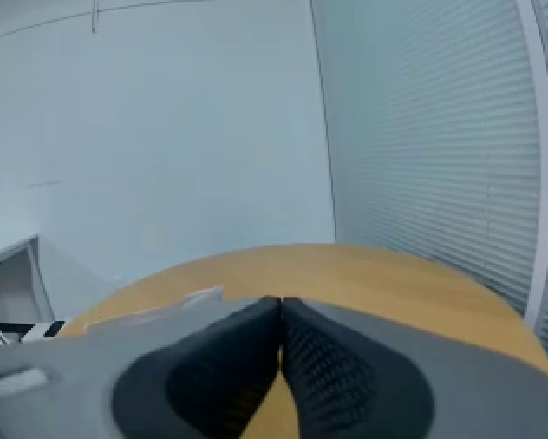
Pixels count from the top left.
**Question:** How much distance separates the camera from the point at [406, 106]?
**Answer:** It's roughly 733 millimetres from the lens.

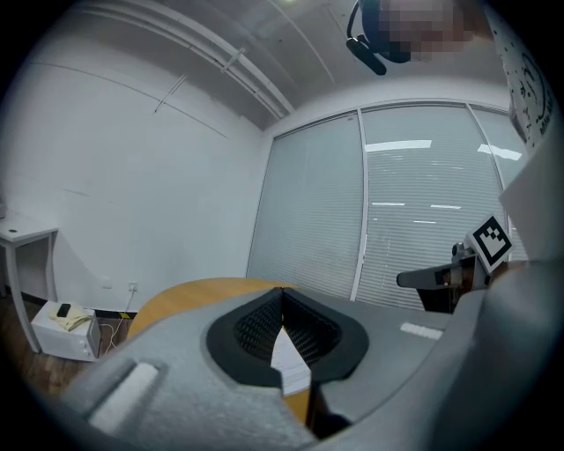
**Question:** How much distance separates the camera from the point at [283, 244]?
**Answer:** It's roughly 1182 millimetres from the lens.

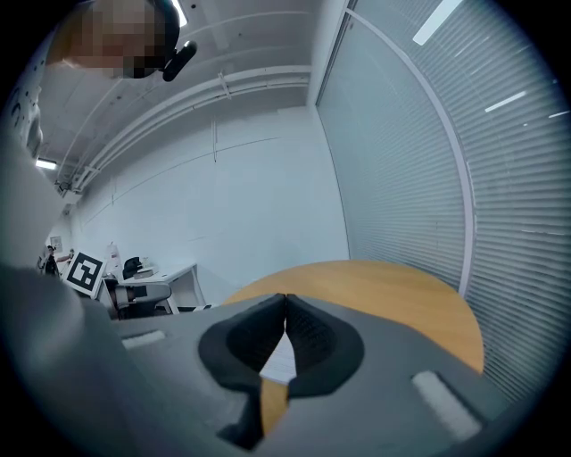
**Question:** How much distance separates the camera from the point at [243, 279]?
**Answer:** It's roughly 1637 millimetres from the lens.

